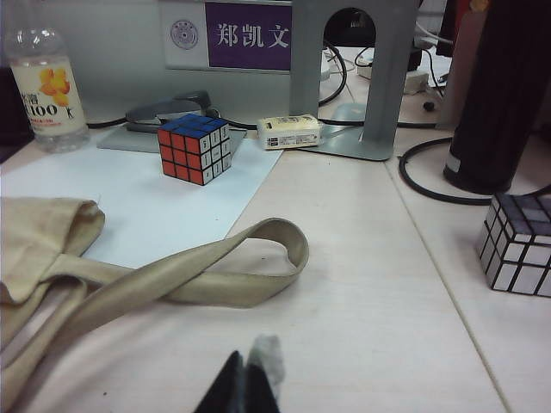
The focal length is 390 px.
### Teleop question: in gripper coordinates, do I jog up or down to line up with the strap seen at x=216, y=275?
Down.

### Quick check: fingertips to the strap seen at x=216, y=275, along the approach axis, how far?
15.4 centimetres.

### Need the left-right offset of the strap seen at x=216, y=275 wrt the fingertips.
Left: 4.1 centimetres.

